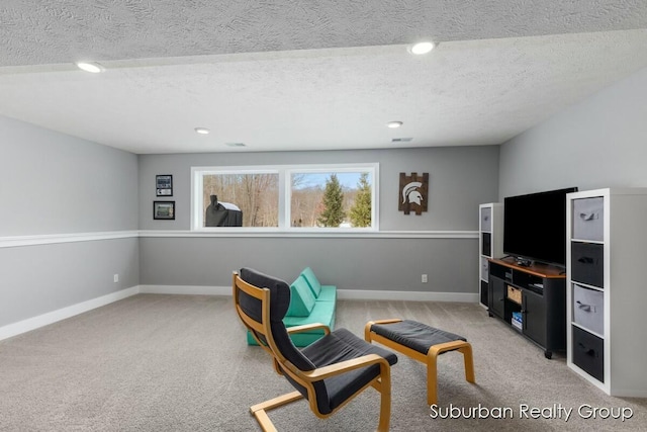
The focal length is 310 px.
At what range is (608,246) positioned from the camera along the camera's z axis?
2109mm

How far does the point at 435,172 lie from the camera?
4.57 m

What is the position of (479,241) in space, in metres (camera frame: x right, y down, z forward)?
(2.24, 0.36, 4.37)

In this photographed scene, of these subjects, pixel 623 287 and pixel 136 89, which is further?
pixel 136 89

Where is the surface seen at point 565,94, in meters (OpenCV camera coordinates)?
(2.09, -1.05, 2.64)

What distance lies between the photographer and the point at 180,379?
7.70ft

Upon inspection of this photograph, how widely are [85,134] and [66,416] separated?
3274 millimetres

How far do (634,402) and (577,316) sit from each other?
58 cm

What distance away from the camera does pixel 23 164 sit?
3.34m

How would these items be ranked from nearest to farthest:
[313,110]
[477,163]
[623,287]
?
[623,287], [313,110], [477,163]

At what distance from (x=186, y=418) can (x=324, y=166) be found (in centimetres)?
359

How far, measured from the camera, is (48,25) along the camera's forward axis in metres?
1.35

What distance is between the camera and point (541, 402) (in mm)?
2074

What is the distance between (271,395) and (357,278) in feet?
8.75

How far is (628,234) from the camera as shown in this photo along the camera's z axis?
2.11m

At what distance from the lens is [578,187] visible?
284 cm

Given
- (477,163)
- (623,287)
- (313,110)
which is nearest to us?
(623,287)

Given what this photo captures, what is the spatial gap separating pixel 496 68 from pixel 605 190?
44.8 inches

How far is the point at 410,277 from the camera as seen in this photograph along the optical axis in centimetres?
457

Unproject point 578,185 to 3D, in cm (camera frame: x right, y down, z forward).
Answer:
(237, -28, 284)

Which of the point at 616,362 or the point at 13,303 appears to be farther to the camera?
the point at 13,303

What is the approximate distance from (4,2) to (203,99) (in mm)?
1588

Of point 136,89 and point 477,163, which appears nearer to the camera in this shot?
point 136,89
